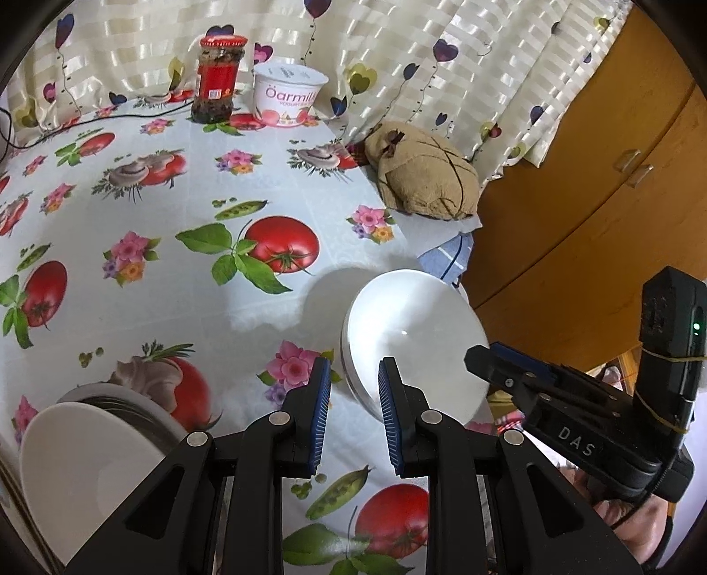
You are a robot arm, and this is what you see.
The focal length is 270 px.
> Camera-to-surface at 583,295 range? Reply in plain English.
The range from the camera to the surface at 583,295 is 0.584 meters.
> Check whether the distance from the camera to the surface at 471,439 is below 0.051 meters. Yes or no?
no
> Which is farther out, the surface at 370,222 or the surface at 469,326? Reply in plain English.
Out of the surface at 370,222 and the surface at 469,326, the one further from the camera is the surface at 370,222.
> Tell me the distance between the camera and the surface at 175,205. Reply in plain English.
The camera is separated from the surface at 175,205 by 0.210 meters.
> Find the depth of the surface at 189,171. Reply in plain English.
The surface at 189,171 has a depth from the camera of 0.237 meters.
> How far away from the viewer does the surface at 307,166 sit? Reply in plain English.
From the viewpoint of this photo, the surface at 307,166 is 0.307 meters away.
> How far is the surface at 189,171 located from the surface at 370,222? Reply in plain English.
Measured point to point, the surface at 189,171 and the surface at 370,222 are 0.212 meters apart.
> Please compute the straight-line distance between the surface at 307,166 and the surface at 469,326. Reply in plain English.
The surface at 307,166 and the surface at 469,326 are 0.262 meters apart.
